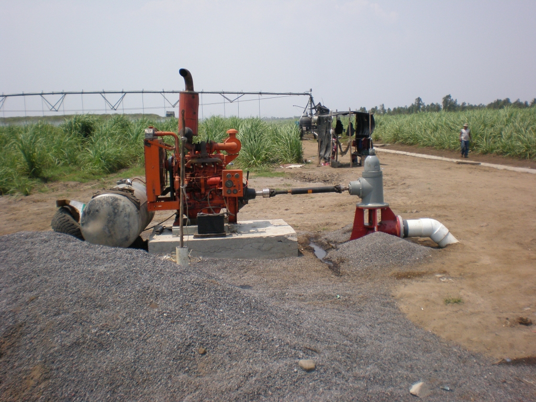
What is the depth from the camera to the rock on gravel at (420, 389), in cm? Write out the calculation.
Edges: (410, 393), (427, 385)
Actual size across the line of sight: about 10.8 cm
Apparent size = sqrt((427 - 410)^2 + (393 - 385)^2) = 19 px
Focal length: about 420 px
Distance from the camera = focal length * actual size / apparent size = 420 * 10.8 / 19 = 238.7 cm
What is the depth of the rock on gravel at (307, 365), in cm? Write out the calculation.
Edges: (298, 365), (315, 365)
Actual size across the line of sight: about 10.4 cm
Apparent size = 315 - 298 = 17 px
Distance from the camera = focal length * actual size / apparent size = 420 * 10.4 / 17 = 256.9 cm
